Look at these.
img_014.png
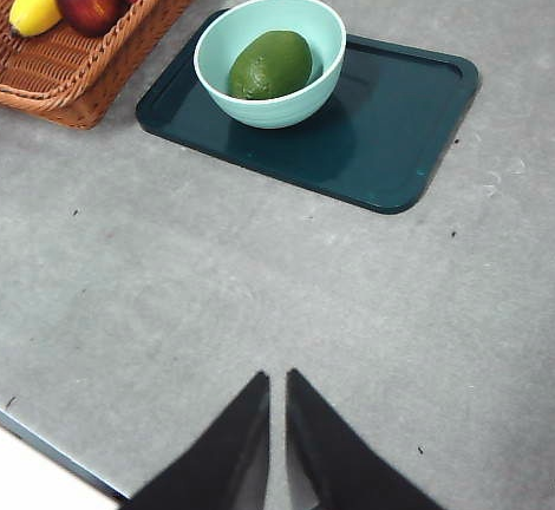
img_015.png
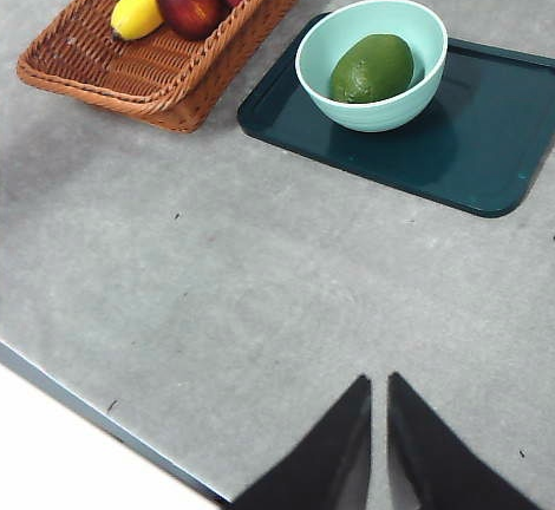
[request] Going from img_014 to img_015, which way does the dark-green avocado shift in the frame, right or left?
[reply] right
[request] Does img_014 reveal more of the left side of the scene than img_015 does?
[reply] no
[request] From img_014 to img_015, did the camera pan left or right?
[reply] left
